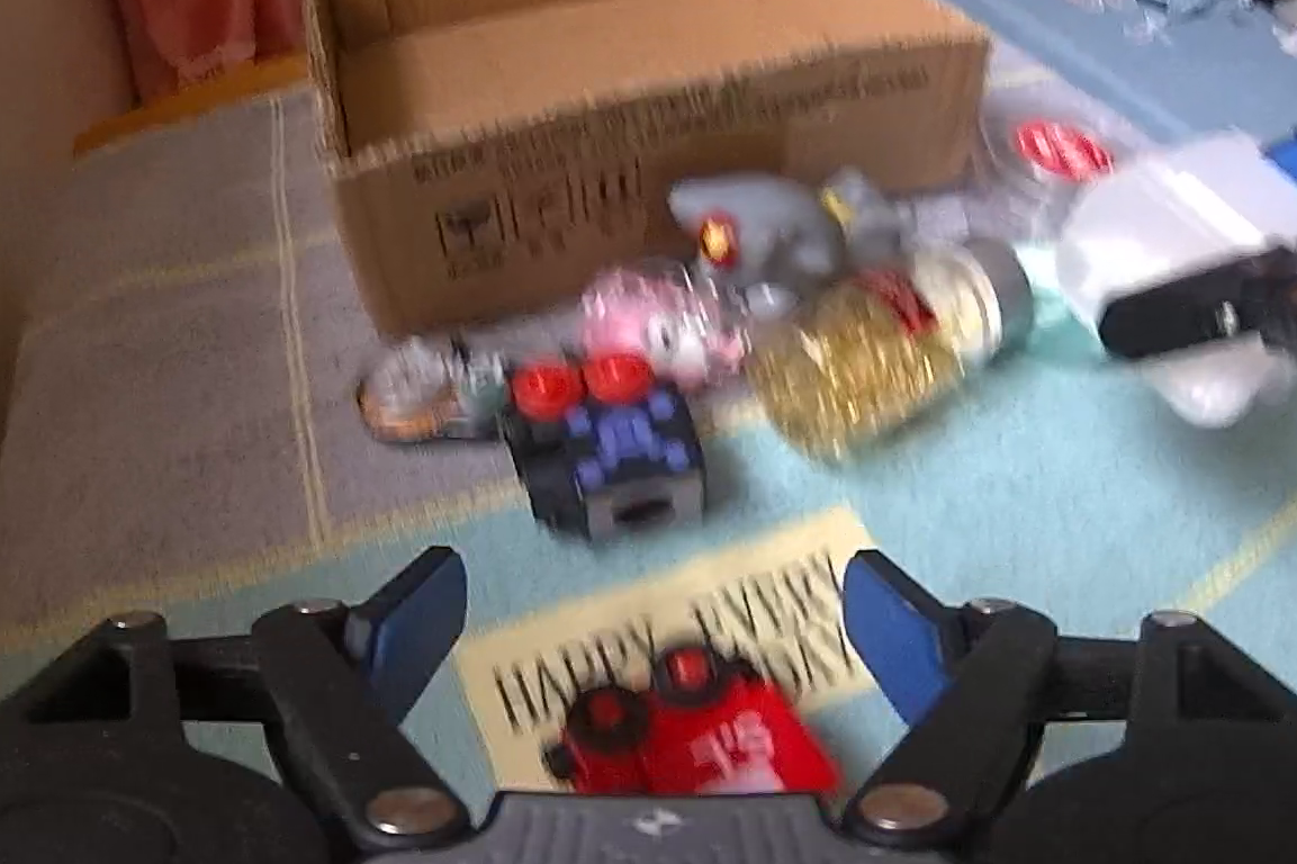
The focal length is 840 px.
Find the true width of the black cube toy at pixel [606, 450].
5.0 centimetres
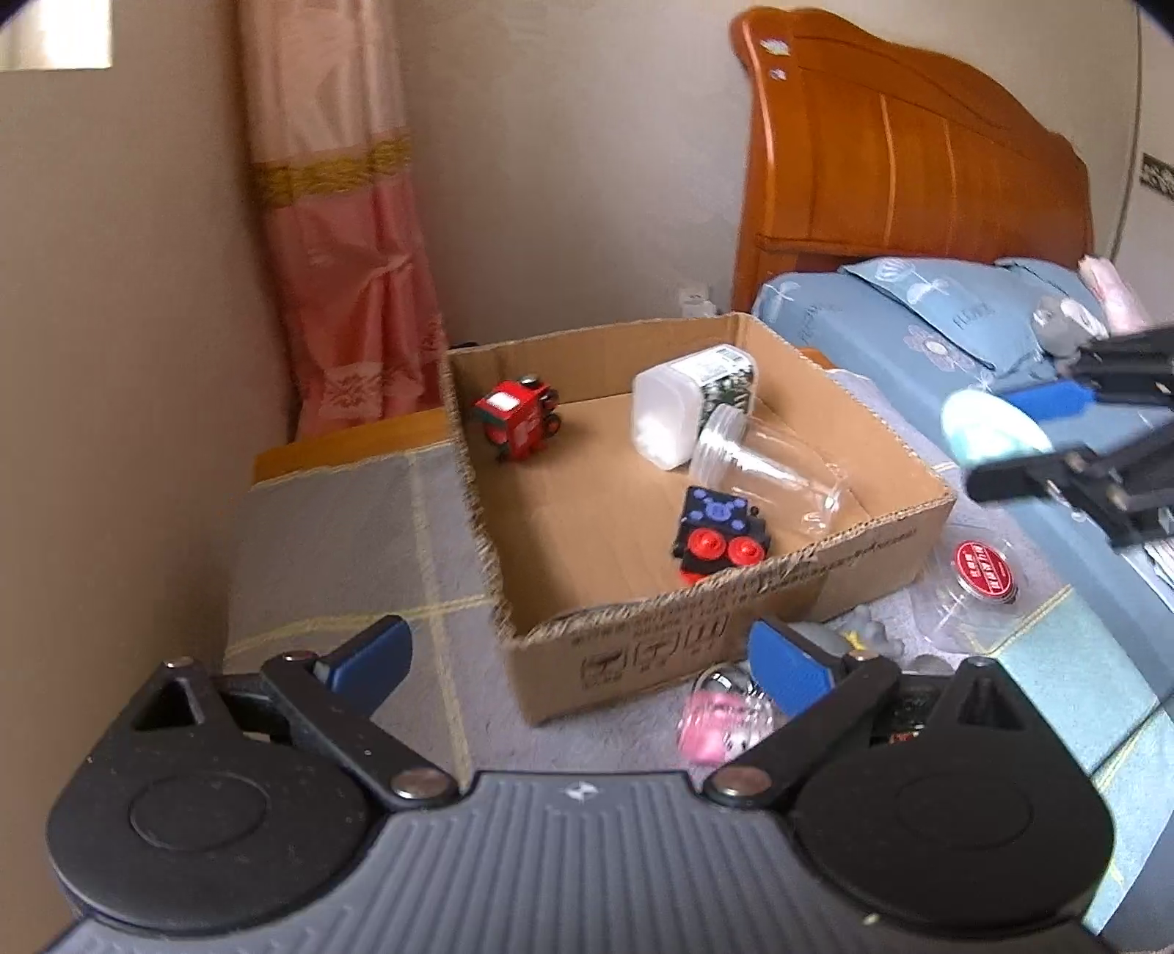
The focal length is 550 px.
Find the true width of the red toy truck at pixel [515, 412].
5.4 centimetres
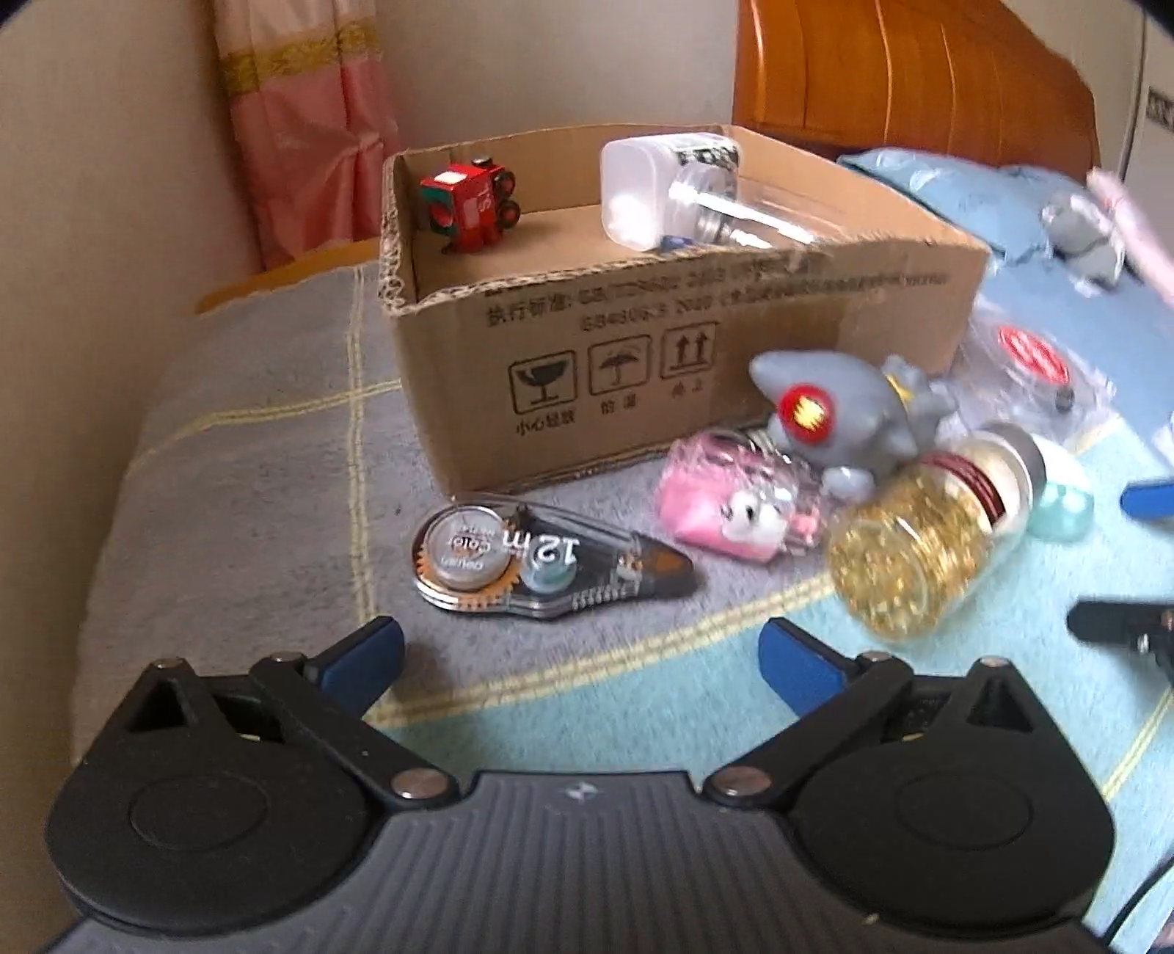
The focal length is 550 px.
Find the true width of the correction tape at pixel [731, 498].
3.4 centimetres
